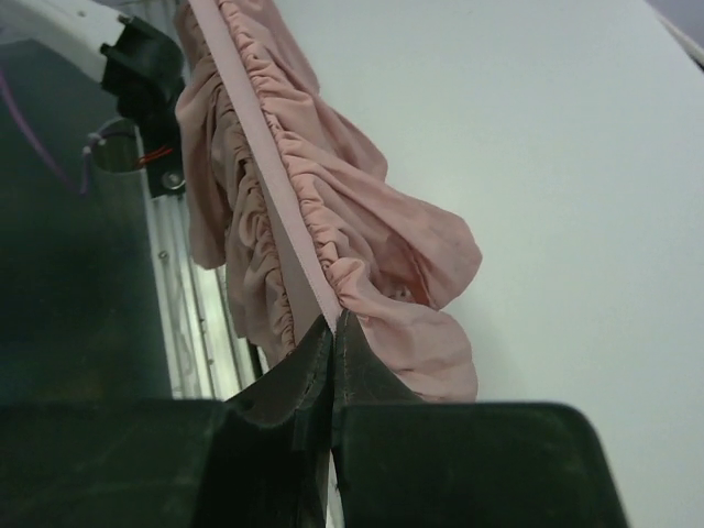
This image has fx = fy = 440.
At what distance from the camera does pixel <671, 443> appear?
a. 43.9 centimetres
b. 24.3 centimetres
a
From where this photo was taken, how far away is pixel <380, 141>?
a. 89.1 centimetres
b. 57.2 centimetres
b
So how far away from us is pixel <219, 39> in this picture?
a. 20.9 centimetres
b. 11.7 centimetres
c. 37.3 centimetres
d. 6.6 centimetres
a
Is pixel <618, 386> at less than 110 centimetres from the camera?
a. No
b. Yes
b
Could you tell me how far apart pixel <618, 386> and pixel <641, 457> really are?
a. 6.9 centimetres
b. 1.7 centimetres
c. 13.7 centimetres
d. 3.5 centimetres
a
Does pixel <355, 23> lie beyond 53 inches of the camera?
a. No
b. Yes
a
